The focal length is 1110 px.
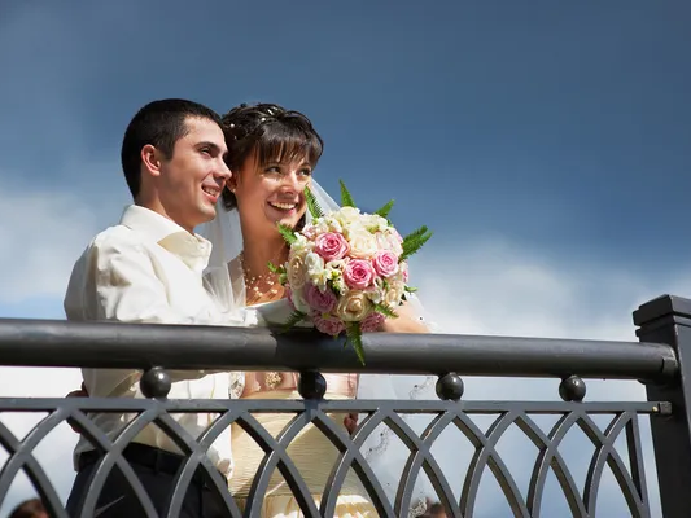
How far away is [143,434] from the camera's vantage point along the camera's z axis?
9.91 feet

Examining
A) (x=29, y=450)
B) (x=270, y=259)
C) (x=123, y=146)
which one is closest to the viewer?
(x=29, y=450)

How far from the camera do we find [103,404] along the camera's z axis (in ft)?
7.34

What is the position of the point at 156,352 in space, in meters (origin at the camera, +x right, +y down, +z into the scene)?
(-0.39, 0.20, 2.32)

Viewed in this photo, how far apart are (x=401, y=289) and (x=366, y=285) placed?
0.15 meters

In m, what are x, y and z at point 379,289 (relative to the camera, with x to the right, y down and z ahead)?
(0.08, 0.07, 2.62)

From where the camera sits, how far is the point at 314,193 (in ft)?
15.1

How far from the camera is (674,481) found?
289cm

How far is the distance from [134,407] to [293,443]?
1783 mm

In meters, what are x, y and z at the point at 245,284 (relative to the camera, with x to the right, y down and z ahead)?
(-0.40, 0.10, 4.51)

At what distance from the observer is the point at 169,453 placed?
3.00 meters

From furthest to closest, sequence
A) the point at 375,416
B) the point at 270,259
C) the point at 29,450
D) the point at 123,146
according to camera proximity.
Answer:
the point at 270,259 > the point at 123,146 > the point at 375,416 > the point at 29,450

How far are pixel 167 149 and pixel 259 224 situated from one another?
884 mm

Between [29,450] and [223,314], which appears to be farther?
[223,314]

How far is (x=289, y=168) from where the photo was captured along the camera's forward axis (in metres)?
4.56

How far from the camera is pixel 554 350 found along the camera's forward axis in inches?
109

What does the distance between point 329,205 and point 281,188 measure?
32 cm

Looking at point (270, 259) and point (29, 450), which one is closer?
point (29, 450)

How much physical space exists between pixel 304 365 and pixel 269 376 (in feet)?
5.59

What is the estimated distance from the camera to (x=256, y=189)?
4516mm

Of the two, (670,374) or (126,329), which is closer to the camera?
(126,329)

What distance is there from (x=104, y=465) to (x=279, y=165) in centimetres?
248

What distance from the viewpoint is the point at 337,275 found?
8.58 ft
